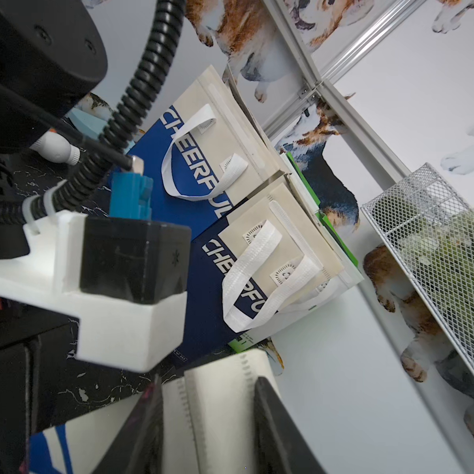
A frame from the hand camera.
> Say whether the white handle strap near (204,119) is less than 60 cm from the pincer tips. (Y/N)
Y
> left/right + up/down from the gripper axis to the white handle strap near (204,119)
1.3 cm to the left, 6.2 cm up
